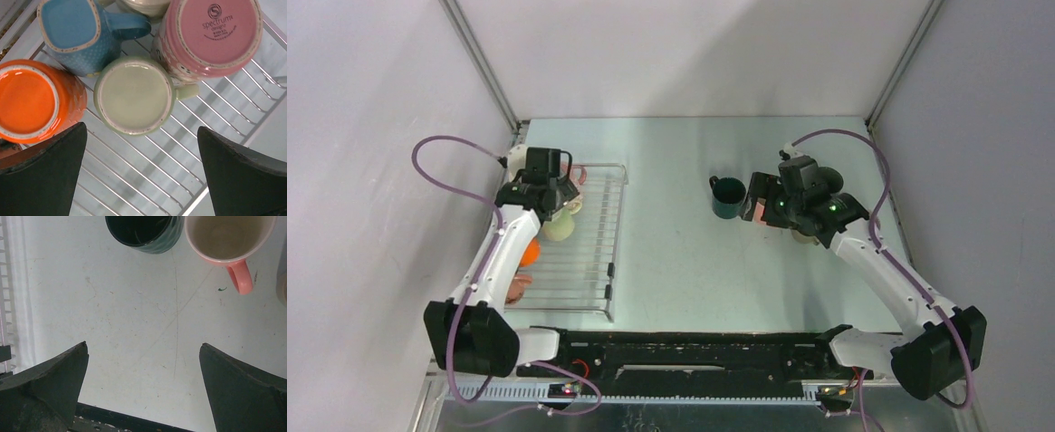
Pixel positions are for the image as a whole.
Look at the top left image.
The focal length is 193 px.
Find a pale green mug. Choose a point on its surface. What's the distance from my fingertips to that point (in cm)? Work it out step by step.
Where the fingertips would meet: at (141, 131), depth ≈ 14.9 cm
Pale green mug: at (135, 97), depth ≈ 18.5 cm
Forward = object depth - fingertip depth = 18.5 - 14.9 = 3.6 cm
Right of the fingertips ≈ -0.6 cm
Down from the fingertips ≈ -2.9 cm
Total distance = sqrt(forward^2 + right^2 + down^2) = sqrt(3.6^2 + (-0.6)^2 + (-2.9)^2) = 4.7 cm
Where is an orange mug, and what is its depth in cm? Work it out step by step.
Pixel: (26, 101)
Edges: (18, 143), (44, 64)
Span in the image = sqrt((44 - 18)^2 + (143 - 64)^2) = 83 px
Actual span ≈ 8.0 cm
Distance = focal length * actual span / span in the image = 193 * 8.0 / 83 = 18.6 cm
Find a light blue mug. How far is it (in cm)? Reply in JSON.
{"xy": [75, 31], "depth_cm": 16.2}
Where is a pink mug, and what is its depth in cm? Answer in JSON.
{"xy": [214, 36], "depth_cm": 16.2}
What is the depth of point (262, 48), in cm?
32.8
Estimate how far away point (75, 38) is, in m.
0.16
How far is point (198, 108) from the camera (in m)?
0.33
